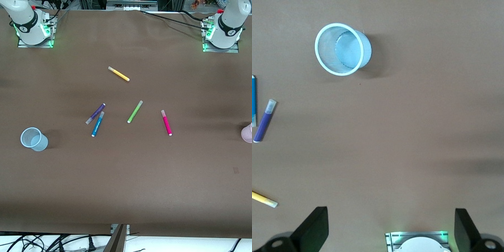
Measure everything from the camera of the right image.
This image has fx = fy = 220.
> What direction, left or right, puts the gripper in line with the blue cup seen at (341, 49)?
left
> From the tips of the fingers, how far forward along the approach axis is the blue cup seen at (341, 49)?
13.4 in
